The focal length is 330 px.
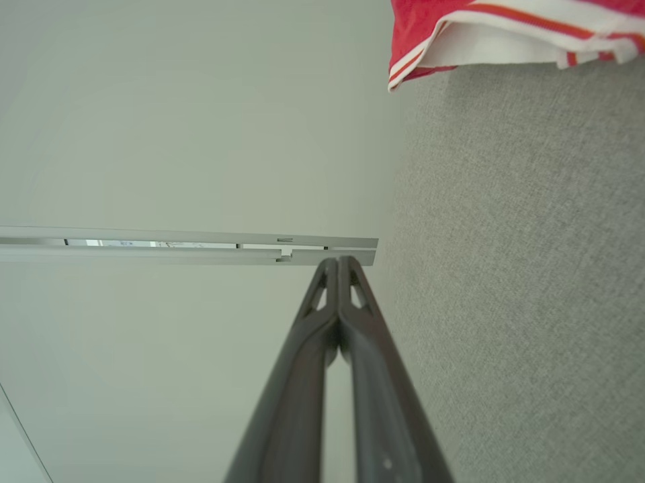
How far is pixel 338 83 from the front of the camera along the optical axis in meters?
0.62

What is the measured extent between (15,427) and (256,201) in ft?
3.16

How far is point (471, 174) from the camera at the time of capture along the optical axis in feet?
0.72

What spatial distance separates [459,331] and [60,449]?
1.29 meters

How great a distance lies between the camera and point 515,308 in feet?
0.57

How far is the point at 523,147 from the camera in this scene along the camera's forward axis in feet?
0.58

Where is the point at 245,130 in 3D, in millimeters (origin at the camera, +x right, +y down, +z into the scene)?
(-148, -214, 645)

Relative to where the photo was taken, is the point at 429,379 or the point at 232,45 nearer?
the point at 429,379

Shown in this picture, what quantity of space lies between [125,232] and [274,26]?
0.51 metres

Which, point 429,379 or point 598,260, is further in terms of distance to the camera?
point 429,379

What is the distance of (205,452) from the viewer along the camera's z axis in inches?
42.02

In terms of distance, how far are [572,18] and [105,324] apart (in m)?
0.95

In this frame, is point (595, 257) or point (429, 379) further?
point (429, 379)

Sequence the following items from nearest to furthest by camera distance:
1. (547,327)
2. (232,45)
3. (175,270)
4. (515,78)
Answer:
(547,327), (515,78), (232,45), (175,270)

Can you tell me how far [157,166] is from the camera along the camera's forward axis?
656 millimetres

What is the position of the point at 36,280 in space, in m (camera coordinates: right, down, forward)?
(-0.624, 0.086, 0.718)

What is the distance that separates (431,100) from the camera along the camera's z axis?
0.29 m

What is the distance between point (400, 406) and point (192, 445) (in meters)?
1.23

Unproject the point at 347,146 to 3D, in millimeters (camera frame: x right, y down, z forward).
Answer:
(52, -194, 683)

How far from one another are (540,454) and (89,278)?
0.85 metres

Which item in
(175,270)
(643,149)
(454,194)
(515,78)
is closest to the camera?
(643,149)

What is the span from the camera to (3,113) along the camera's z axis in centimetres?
57.6

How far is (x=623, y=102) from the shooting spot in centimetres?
12.4
